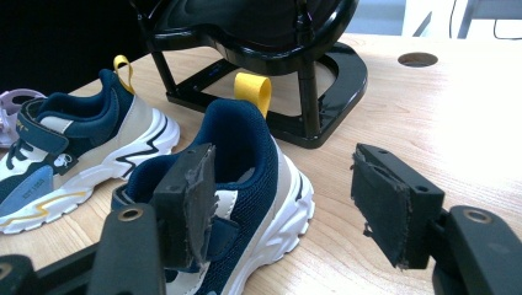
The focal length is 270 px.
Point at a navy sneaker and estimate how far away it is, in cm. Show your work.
Pixel: (89, 137)
Edges: (42, 100), (94, 186)
Size in the image = √((94 - 42)² + (186 - 100)²) = 100 px
True size ≈ 10.0 cm
Distance from the camera = focal length · true size / size in the image = 270 · 10.0 / 100 = 27.0 cm
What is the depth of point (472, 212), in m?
0.07
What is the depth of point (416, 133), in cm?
26.4
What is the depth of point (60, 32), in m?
0.57
